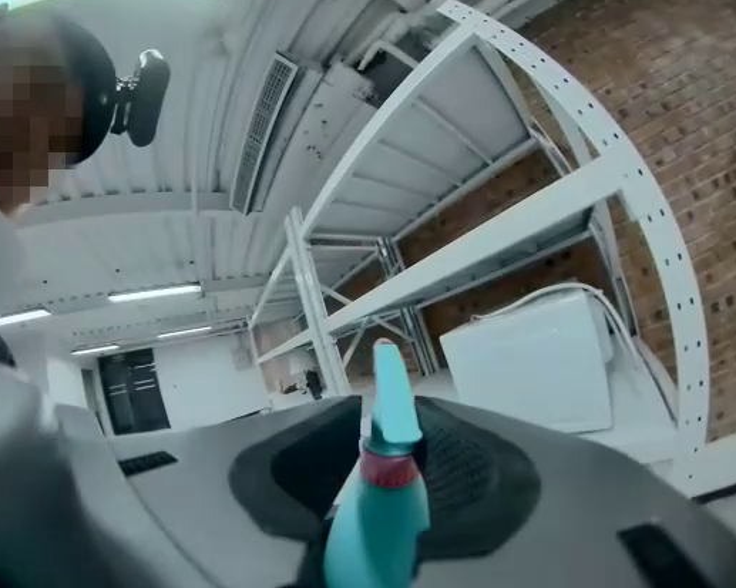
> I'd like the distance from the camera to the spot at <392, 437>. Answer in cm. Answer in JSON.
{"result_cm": 9.9}
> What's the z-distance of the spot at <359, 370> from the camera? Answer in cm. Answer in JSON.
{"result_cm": 191.2}
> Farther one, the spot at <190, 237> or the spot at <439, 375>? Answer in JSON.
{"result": "spot at <190, 237>"}
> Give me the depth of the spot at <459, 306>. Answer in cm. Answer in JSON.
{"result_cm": 107.8}
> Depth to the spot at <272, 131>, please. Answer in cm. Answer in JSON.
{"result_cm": 109.4}
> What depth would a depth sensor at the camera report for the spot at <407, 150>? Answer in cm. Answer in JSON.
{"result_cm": 63.1}
